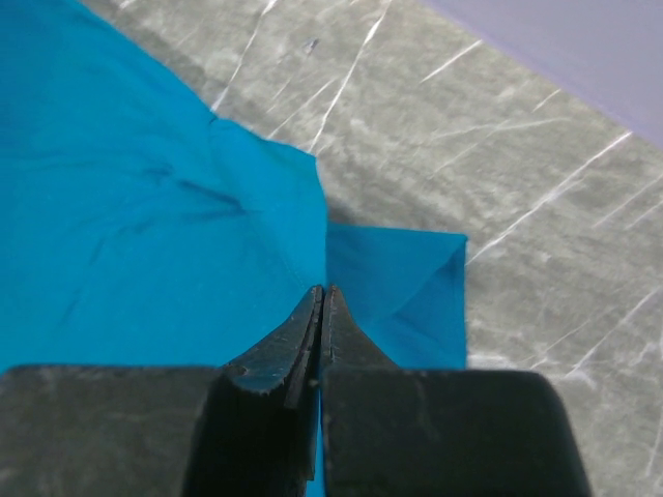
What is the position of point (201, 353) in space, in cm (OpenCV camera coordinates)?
(-11.7, 9.1, 34.4)

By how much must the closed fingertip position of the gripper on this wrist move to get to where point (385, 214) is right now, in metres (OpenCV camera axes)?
(0.045, -0.045, 0.200)

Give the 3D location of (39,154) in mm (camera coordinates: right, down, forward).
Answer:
(-280, -86, 377)

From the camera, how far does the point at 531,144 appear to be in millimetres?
348

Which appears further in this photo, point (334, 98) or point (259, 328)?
point (334, 98)

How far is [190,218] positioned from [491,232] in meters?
0.260

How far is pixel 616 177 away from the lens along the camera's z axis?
340 millimetres

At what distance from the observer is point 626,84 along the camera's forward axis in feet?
1.132

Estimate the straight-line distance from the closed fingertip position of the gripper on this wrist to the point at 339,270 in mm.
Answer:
184

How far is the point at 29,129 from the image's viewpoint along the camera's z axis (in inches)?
15.01

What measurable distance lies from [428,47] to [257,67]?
15.7 centimetres

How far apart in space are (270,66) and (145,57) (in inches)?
4.80

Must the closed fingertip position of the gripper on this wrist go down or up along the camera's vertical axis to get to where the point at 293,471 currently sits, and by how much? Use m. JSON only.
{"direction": "down", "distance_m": 0.021}

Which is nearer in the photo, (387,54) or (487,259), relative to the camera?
(487,259)

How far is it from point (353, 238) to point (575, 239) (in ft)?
0.603

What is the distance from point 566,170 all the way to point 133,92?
396 mm

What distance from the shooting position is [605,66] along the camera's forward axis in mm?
348

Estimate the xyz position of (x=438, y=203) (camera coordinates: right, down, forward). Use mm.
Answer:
(84, -37, 348)

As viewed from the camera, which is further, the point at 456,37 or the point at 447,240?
the point at 456,37

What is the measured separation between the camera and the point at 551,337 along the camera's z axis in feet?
1.076

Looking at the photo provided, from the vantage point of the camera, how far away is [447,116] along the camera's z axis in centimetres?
35.7

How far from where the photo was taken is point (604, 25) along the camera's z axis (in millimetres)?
353

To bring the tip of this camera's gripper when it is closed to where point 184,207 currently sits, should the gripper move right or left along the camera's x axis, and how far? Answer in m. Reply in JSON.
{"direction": "left", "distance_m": 0.131}

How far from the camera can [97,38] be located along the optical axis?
391 millimetres

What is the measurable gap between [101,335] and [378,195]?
27.1 cm
